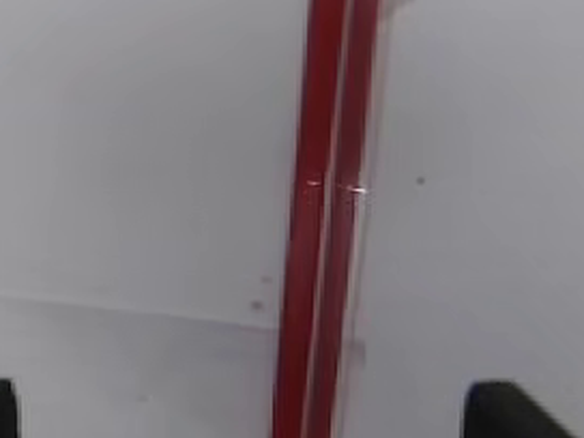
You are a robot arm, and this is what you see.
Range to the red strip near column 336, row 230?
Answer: 171 mm
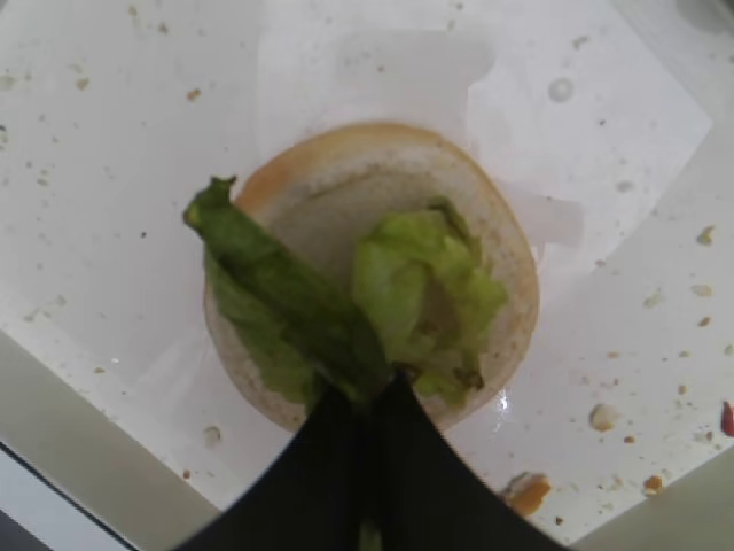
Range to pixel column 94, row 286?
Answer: 172 mm
